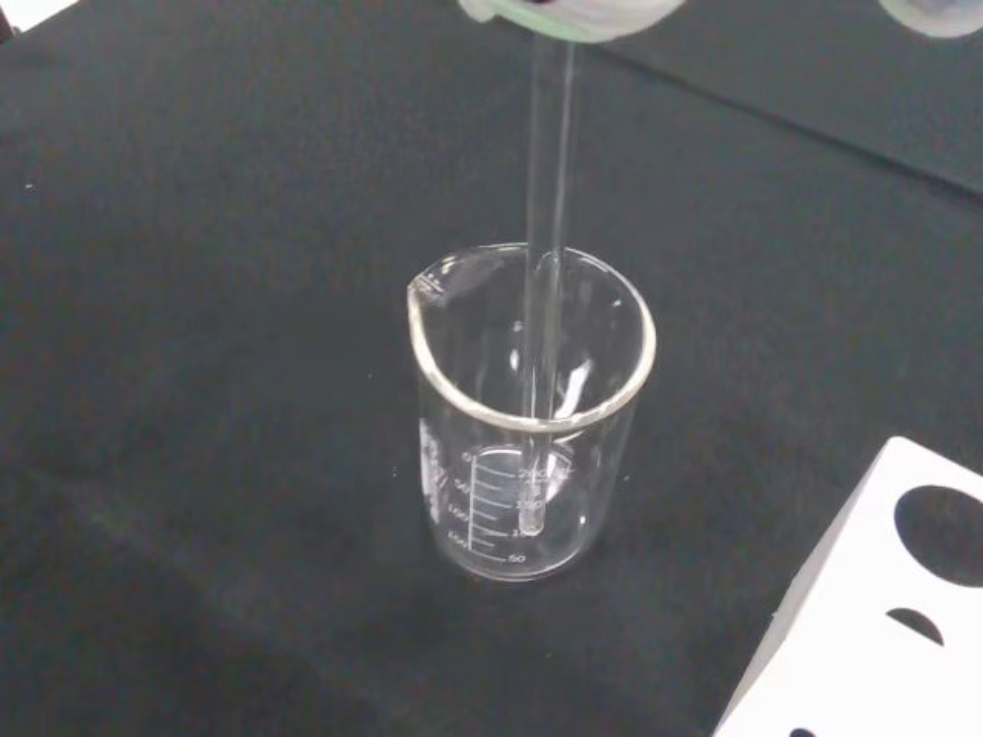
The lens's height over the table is 11.4 in.
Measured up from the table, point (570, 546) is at 0.7 in.
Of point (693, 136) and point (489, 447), point (693, 136) is lower.
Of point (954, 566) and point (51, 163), point (51, 163) is lower.
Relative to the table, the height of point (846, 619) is 3.3 in.
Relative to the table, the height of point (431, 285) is 3.5 in.
